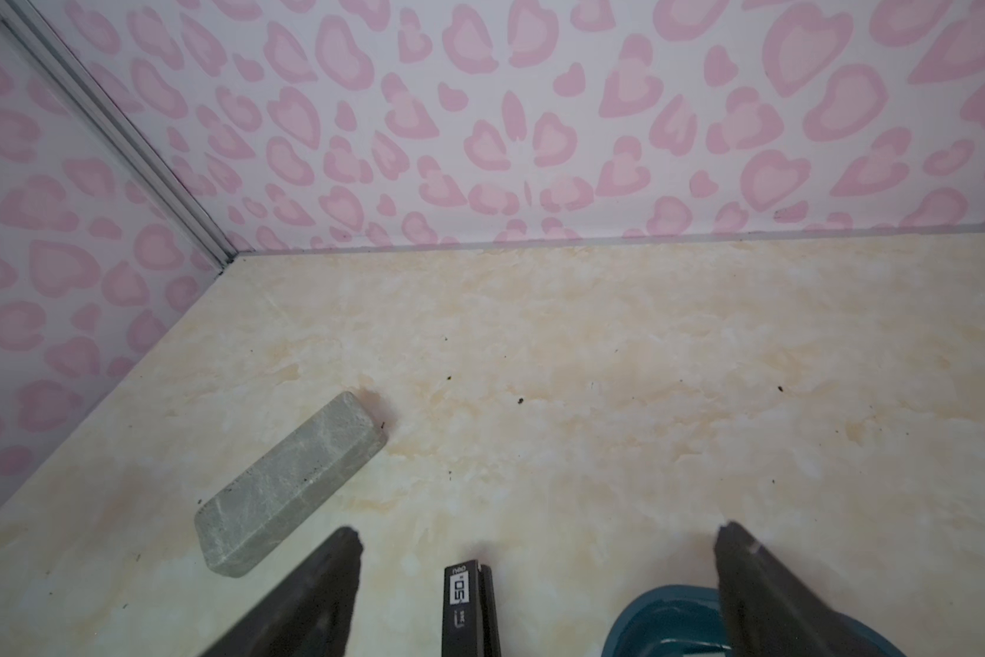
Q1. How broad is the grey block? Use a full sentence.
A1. The width of the grey block is 2.8 inches.

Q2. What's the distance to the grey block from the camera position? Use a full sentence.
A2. The z-distance from the camera to the grey block is 13.6 inches.

